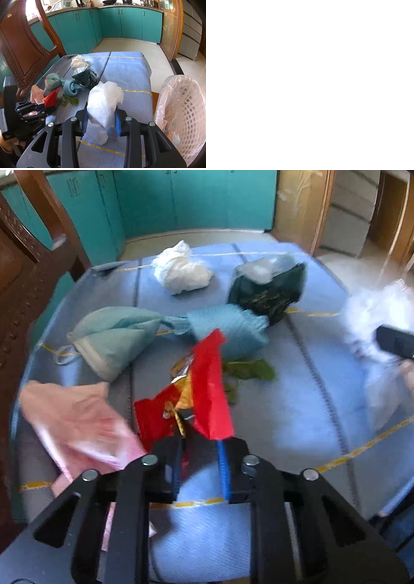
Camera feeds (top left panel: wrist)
> Distance from the white plastic bag at (104,102) to the blue cloth at (126,72) (cm)?
18.3
> Checking: how far is the point at (160,62) from my camera right now (cm)?
87.5
> How far back from the lens is the blue cloth at (126,72) (cm)?
24.5
> Tell me the distance from the viewpoint to the white plastic bag at (104,102). (in cm)
8.9
> How much distance separates the camera from the point at (44,124) (cm)?
11.0
